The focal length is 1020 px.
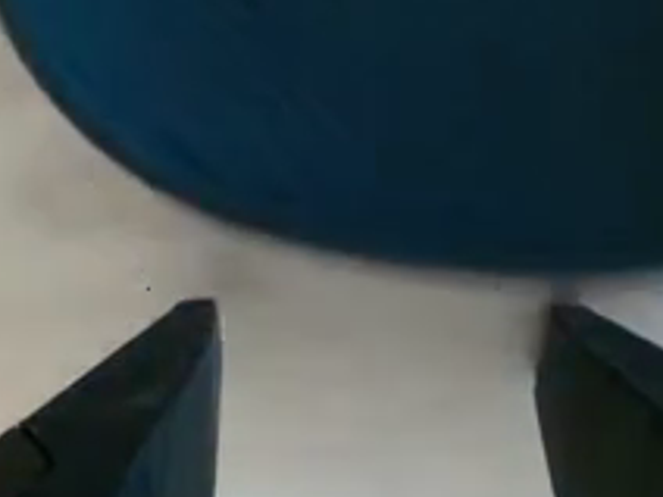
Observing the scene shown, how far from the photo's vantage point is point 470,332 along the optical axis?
0.10 meters

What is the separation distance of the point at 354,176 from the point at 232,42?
0.055 ft

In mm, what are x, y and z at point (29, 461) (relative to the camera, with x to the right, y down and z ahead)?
(-20, 14, 67)

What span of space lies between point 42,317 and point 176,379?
3.6cm

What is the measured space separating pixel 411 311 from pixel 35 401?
0.04 metres

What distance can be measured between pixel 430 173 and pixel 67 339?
0.05 meters

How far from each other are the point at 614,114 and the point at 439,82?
0.01 metres

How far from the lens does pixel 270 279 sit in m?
0.10

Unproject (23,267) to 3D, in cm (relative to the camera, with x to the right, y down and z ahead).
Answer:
(-3.3, 0.2, 10.8)

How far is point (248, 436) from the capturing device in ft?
0.38

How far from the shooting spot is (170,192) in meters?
0.10

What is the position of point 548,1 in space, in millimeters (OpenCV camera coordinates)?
(18, -21, 86)

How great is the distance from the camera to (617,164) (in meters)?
0.09

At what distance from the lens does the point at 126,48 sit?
0.304ft

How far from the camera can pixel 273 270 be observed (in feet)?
0.34

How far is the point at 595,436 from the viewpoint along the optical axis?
0.08m

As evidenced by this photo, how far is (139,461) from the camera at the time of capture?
0.07 metres
